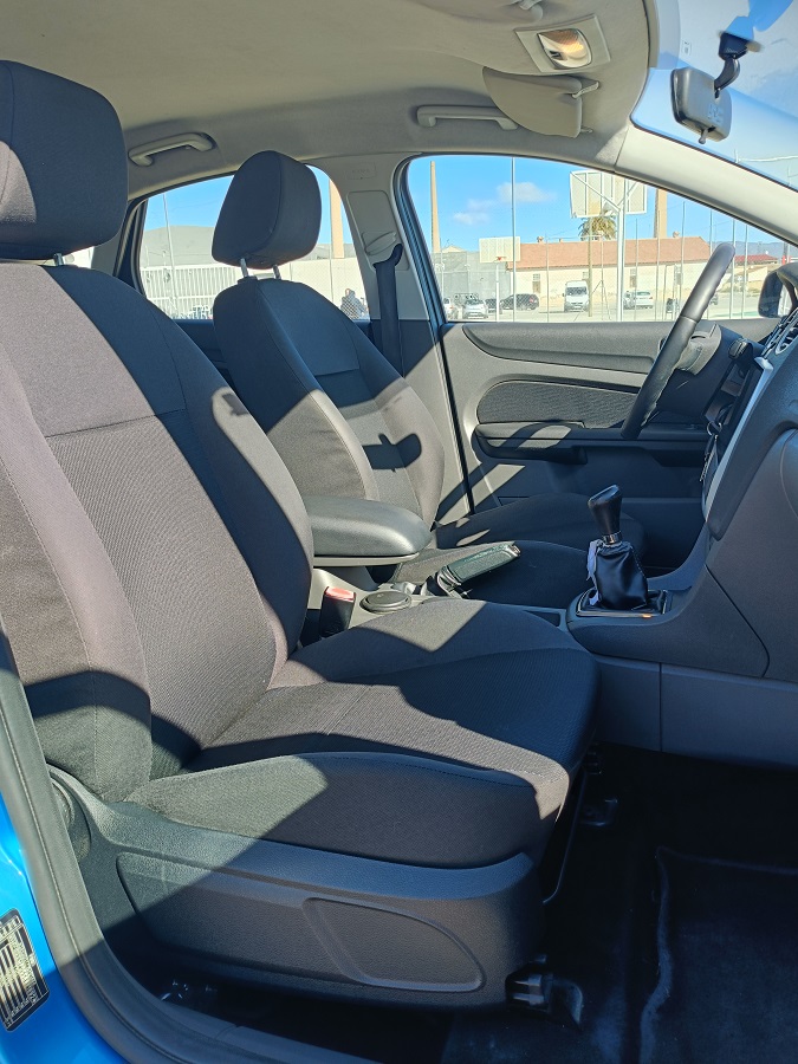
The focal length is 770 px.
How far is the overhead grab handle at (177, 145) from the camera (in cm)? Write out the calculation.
Edges: (129, 159), (212, 139)
Physical size ≈ 19.6 cm
Apparent size = √((212 − 129)² + (159 − 139)²) = 85 px
Distance = focal length × physical size / apparent size = 770 × 19.6 / 85 = 177.6 cm
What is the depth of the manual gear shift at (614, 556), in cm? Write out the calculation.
Edges: (612, 485), (619, 610)
Physical size ≈ 19.3 cm
Apparent size = √((619 − 612)² + (610 − 485)²) = 125 px
Distance = focal length × physical size / apparent size = 770 × 19.3 / 125 = 118.9 cm
